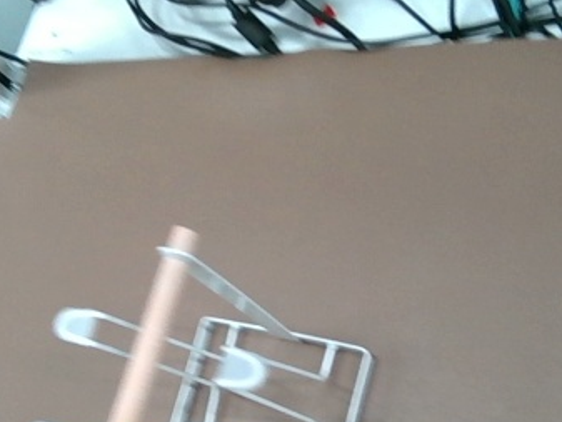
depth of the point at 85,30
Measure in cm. 70.8 cm
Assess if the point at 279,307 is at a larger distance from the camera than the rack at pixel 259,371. yes
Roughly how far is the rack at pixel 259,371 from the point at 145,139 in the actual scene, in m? 0.351 m
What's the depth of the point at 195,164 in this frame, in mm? 567 mm
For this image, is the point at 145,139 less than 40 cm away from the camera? no
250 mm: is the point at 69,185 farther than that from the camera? yes
